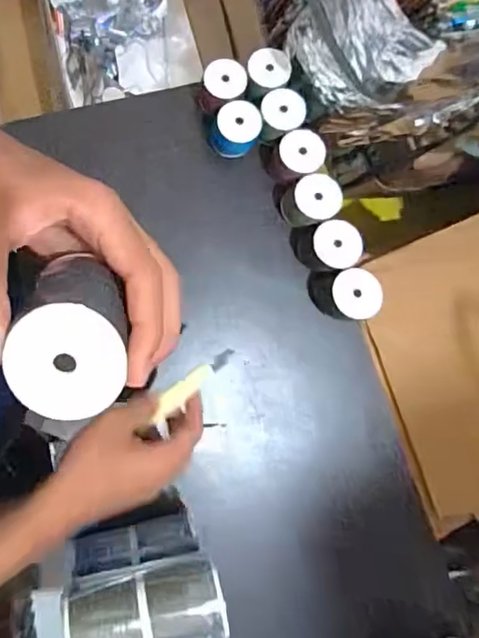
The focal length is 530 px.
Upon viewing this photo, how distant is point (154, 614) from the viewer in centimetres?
50.3

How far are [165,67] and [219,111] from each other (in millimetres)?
428

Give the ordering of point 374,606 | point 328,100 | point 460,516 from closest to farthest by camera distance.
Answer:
point 328,100 → point 374,606 → point 460,516

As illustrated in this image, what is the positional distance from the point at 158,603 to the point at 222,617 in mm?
53

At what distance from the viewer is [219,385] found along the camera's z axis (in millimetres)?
691

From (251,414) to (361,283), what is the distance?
0.20 m

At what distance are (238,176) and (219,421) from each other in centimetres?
31.1

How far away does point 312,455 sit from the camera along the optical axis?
725 millimetres

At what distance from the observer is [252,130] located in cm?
64.0

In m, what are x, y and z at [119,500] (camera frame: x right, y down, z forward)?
(-0.103, 0.135, 0.470)

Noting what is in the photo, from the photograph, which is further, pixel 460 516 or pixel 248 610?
pixel 460 516

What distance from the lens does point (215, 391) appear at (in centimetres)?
68.8

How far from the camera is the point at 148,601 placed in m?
0.51

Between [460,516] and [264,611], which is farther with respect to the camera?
[460,516]

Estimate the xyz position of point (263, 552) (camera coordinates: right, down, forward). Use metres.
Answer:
(0.011, 0.234, 0.692)

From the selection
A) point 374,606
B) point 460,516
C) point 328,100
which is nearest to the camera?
point 328,100

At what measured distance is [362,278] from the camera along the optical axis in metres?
0.66

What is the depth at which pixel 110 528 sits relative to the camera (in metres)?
0.63

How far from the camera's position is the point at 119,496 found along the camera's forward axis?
46.8 cm

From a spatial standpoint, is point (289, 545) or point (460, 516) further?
point (460, 516)

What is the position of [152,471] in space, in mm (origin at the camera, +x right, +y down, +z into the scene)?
(-79, 115, 480)

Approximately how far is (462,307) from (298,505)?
16.09 inches

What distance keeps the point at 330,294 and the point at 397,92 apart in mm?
237
